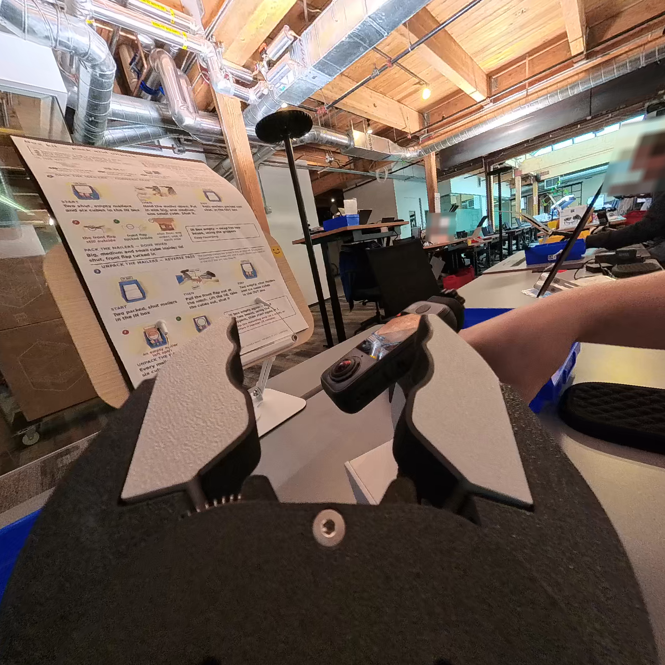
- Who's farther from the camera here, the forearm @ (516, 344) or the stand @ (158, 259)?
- The stand.
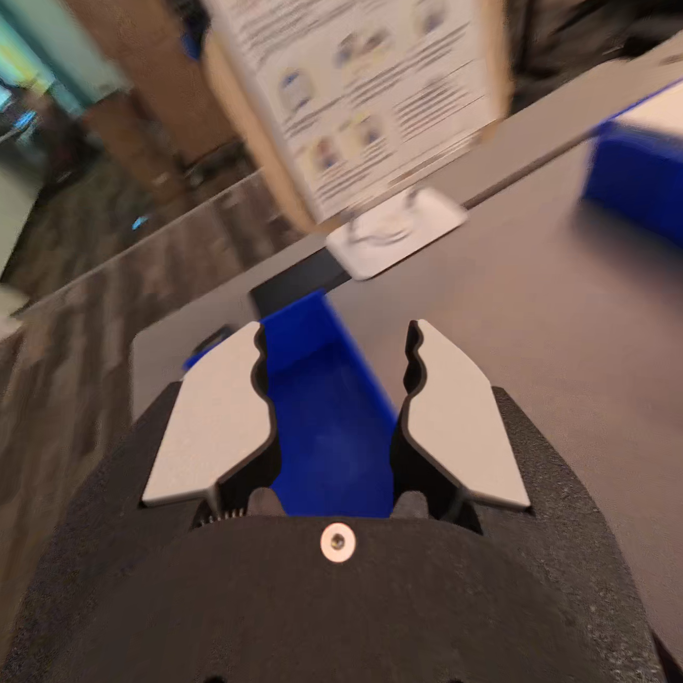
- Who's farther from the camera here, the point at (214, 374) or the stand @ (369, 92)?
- The stand @ (369, 92).
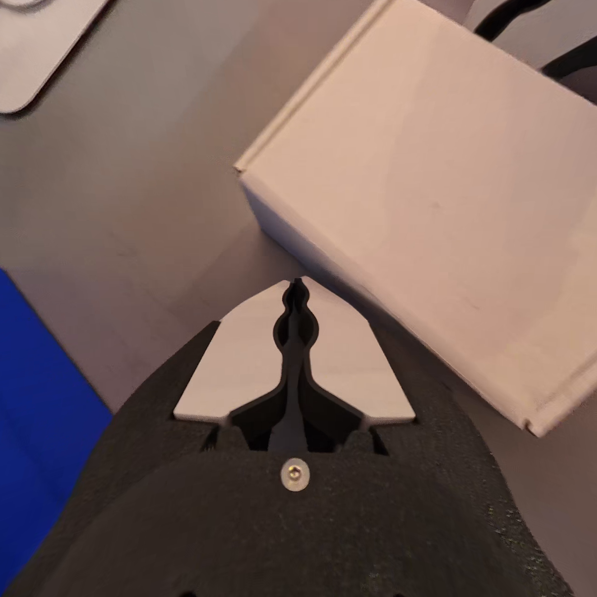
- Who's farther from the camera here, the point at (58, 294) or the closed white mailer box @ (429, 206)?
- The point at (58, 294).
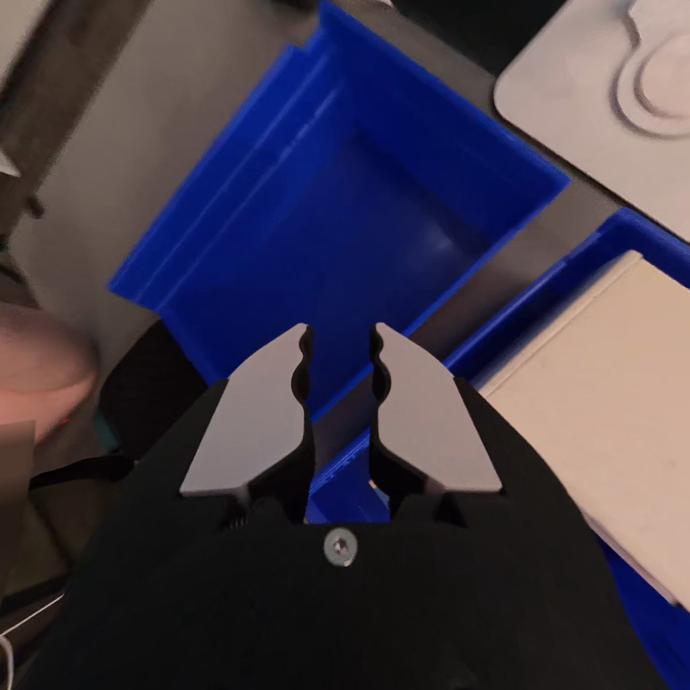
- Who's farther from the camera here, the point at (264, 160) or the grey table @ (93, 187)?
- The grey table @ (93, 187).
